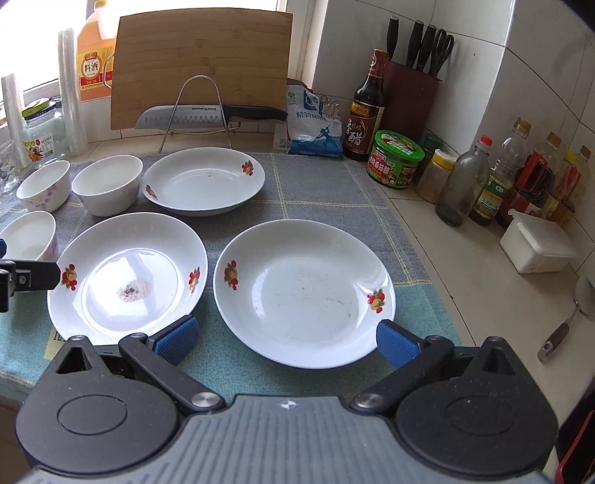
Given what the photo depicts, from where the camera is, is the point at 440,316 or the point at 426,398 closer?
the point at 426,398

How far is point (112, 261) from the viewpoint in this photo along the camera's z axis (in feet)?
0.91

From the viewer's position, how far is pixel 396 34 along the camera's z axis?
384 mm

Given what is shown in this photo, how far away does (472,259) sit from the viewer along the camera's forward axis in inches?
15.10

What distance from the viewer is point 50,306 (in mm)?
194

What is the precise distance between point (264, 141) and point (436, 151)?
1.156 feet

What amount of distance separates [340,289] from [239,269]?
0.364ft

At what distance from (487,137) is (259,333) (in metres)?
0.44

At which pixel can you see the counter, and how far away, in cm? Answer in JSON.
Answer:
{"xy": [465, 260], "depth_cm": 37.8}

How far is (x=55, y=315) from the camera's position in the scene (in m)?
0.19

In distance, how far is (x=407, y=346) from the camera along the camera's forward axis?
9.7 cm

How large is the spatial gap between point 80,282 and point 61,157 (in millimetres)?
419

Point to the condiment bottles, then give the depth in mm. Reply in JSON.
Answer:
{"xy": [461, 185], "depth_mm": 390}

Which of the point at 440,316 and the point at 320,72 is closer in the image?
the point at 440,316

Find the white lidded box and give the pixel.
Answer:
(536, 245)

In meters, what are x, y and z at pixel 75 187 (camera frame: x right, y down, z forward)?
(-0.292, -0.092, 0.298)

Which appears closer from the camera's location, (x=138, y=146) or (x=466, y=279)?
(x=466, y=279)

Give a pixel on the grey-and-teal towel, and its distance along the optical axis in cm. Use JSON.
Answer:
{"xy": [327, 185], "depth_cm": 45.8}

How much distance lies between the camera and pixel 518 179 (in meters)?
0.41

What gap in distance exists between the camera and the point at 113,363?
0.250ft

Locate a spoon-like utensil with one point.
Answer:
[569,320]

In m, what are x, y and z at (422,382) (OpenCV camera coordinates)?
(0.037, 0.035, 0.063)
